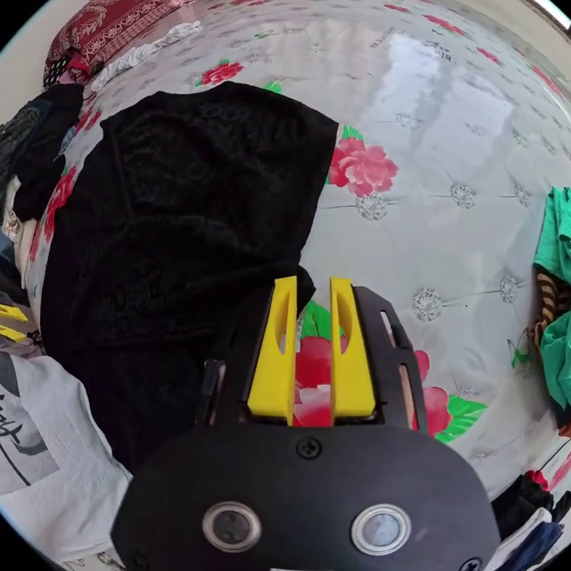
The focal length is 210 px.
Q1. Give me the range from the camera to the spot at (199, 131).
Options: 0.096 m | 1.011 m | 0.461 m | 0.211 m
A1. 0.211 m

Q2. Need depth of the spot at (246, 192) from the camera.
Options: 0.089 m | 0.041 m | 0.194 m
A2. 0.194 m

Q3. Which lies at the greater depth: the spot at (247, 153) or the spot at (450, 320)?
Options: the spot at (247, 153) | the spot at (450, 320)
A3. the spot at (247, 153)

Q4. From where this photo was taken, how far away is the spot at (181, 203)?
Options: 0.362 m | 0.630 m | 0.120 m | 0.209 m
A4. 0.209 m

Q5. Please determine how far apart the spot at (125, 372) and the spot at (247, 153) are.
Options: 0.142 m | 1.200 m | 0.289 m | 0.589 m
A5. 0.289 m

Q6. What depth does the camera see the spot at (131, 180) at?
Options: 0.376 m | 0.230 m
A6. 0.230 m

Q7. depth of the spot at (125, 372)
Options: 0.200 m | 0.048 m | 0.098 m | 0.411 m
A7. 0.200 m

